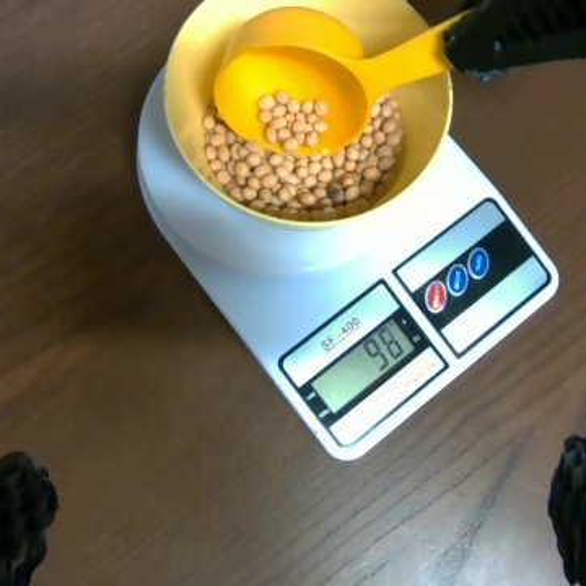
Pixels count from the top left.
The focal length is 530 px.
<question>The pale yellow bowl @ [194, 48] left of the gripper? True or false?</question>
<answer>True.</answer>
<question>Which way should the end effector shift to line up with the white scale @ [368, 306], left or right?</question>
<answer>Right.</answer>
<question>What's the offset between my fingertips and the small yellow scoop @ [295, 51], per axis of my own frame in millimeters?</question>
<answer>2 millimetres left, 67 millimetres up, 146 millimetres forward.</answer>
<question>how far ahead along the gripper direction is the white scale @ [368, 306]
Answer in millimeters.</question>
<answer>163 millimetres.</answer>
<question>How far back from the lens is the pale yellow bowl @ [194, 48] in millimeters?</question>
<answer>224 millimetres.</answer>
